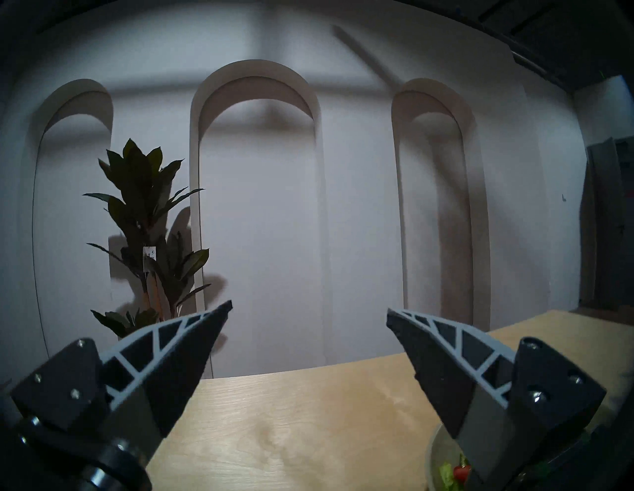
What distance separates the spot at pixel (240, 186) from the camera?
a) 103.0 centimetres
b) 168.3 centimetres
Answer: b
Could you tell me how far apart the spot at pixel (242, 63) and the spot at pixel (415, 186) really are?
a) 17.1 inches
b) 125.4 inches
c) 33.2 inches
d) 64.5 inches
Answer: d
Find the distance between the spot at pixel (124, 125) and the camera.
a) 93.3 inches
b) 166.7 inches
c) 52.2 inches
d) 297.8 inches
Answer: c
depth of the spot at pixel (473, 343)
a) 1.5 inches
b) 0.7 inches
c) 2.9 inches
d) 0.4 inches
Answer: c
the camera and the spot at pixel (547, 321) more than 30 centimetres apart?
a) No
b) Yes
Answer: b
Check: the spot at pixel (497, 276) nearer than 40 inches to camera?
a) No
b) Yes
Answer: a
